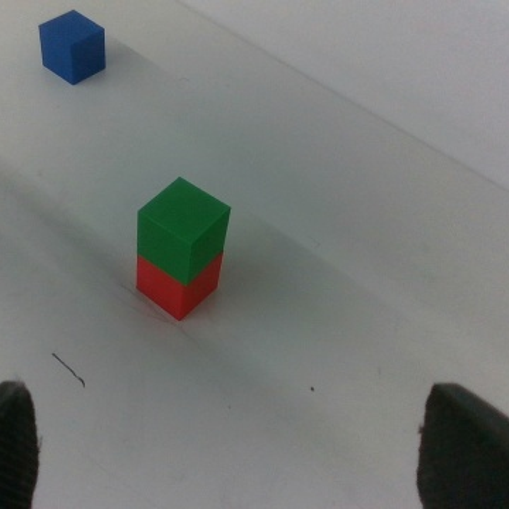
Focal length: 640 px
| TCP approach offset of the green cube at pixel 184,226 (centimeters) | 34 |
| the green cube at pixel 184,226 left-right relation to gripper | left |
